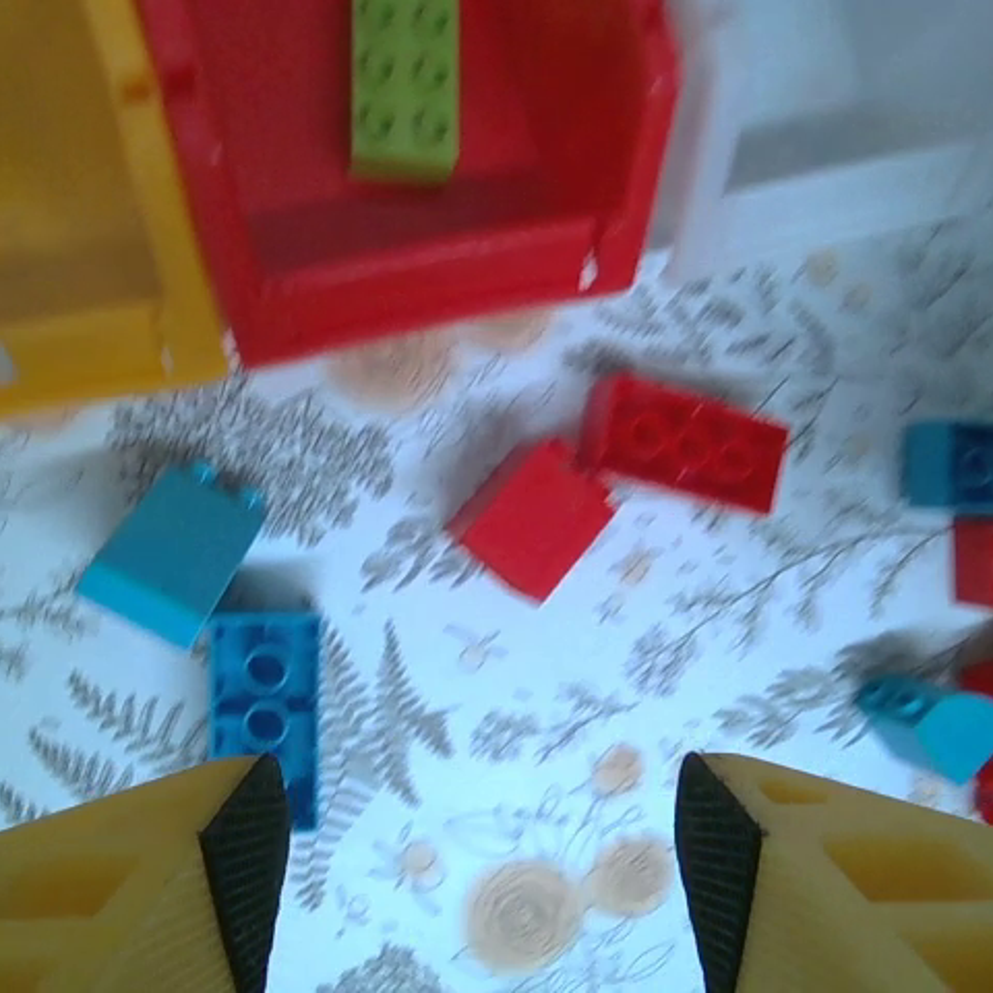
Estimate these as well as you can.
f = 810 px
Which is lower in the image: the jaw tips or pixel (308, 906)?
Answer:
Pixel (308, 906).
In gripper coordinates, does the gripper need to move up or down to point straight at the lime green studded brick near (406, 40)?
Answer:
Up.
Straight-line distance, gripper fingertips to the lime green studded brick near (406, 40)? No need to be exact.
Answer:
224 mm.
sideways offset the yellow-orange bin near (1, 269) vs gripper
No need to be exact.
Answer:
138 mm to the left.
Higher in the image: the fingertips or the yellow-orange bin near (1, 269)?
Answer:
The yellow-orange bin near (1, 269).
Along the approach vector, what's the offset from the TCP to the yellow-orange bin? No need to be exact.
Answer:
168 mm.
